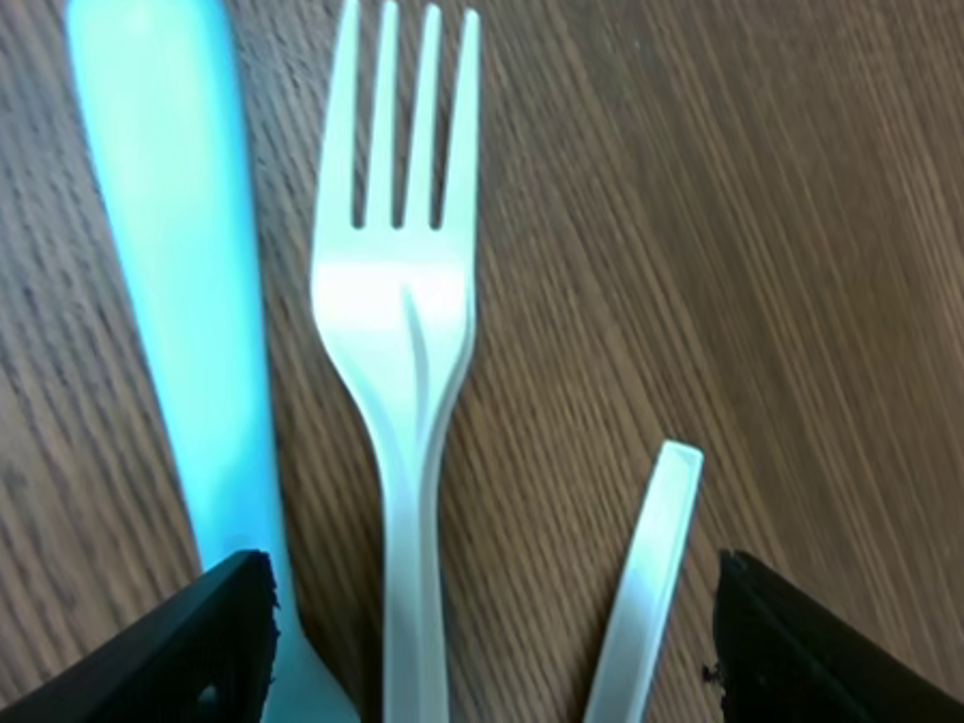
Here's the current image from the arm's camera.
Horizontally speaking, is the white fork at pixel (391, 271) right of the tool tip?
No.
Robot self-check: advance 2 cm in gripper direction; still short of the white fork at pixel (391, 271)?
Yes.
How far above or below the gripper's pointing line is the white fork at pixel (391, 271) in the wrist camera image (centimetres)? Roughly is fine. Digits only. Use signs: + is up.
3
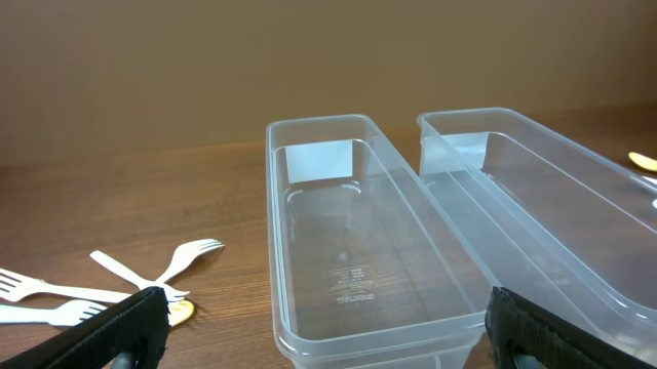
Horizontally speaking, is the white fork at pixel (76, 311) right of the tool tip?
No.
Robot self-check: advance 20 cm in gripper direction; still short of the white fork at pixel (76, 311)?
No.
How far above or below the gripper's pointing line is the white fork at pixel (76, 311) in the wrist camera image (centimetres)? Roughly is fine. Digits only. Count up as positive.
-15
